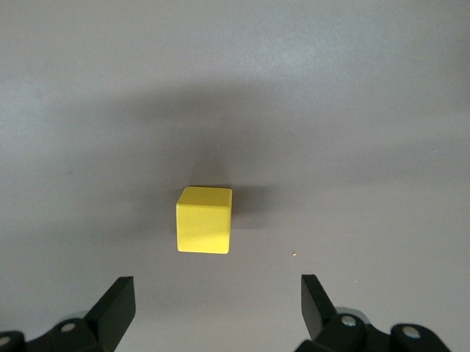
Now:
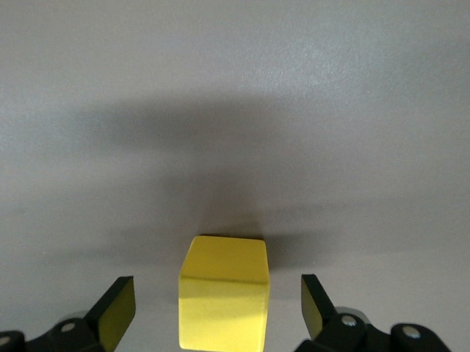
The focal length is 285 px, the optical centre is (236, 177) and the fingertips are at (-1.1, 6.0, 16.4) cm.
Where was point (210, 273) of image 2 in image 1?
[195, 203]
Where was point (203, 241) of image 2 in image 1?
[191, 189]
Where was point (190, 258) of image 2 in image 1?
[183, 197]
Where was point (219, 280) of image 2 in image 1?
[201, 206]
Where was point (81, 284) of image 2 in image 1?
[113, 219]
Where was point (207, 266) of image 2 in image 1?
[193, 200]
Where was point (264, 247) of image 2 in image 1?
[231, 192]
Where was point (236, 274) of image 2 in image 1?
[211, 204]
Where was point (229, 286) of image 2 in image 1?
[207, 209]
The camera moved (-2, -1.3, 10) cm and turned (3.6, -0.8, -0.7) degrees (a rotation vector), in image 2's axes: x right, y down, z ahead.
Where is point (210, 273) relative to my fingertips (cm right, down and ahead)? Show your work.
Match in image 1: (195, 203)
Lens distortion: small
Without the rotation = (195, 203) rotated by (-3.6, 0.8, 0.7) degrees = (198, 221)
Disparity in y = 221 - 273 = -52 px
Pixels from centre = 221 - 177 = 44 px
Depth = (focal length * move down - pixels from centre * move ahead) / disparity = (285 * (-1.3) - 44 * 10) / (-52) = (-370.5 - 440) / (-52) = -810.5 / (-52) = 15.6 cm
Right of the camera = (x - centre x) * depth / focal length = (210 - 236) * 15.6 / 285 = -1.4 cm
Down from the camera = (y - centre y) * depth / focal length = (273 - 177) * 15.6 / 285 = 5.3 cm
From the fingertips = (right, down, depth) - fingertips = (-1.4, 5.3, 15.6) - (-1.1, 6.0, 16.4) = (-0.3, -0.7, -0.8) cm
If I closed now, would that point be between the fingertips? yes
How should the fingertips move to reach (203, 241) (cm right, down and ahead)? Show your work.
Match in image 1: (191, 189)
Lens distortion: small
Without the rotation = (191, 189) rotated by (-3.6, 0.8, 0.7) degrees = (195, 206)
Disparity in y = 206 - 241 = -35 px
Pixels from centre = 206 - 177 = 29 px
Depth = (focal length * move down - pixels from centre * move ahead) / disparity = (285 * (-1.3) - 29 * 10) / (-35) = (-370.5 - 290) / (-35) = -660.5 / (-35) = 18.9 cm
Right of the camera = (x - centre x) * depth / focal length = (203 - 236) * 18.9 / 285 = -2.2 cm
Down from the camera = (y - centre y) * depth / focal length = (241 - 177) * 18.9 / 285 = 4.2 cm
From the fingertips = (right, down, depth) - fingertips = (-2.2, 4.2, 18.9) - (-1.1, 6.0, 16.4) = (-1.1, -1.8, 2.5) cm
If I closed now, would that point be between the fingertips? no
